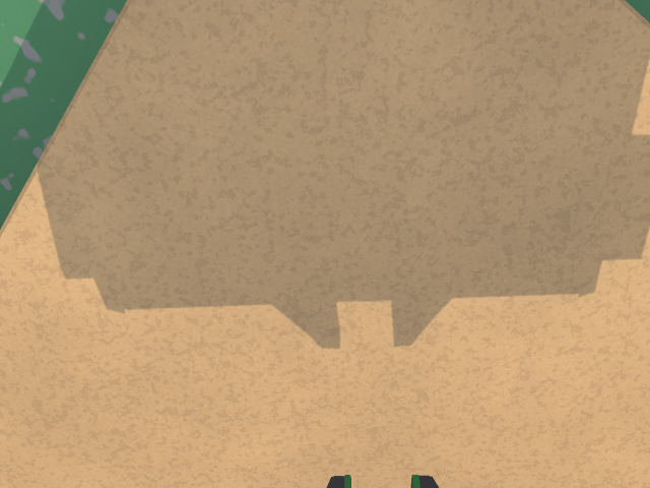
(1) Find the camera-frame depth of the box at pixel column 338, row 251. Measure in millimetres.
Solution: 135 millimetres
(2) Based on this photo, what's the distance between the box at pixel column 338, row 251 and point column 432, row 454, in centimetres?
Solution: 6.4 centimetres
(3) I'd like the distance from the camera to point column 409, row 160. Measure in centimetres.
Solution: 12.6 centimetres
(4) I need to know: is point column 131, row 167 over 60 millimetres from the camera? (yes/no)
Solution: Yes
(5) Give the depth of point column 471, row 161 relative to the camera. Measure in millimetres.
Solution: 126 millimetres
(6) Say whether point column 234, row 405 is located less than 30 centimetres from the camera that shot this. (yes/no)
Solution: Yes
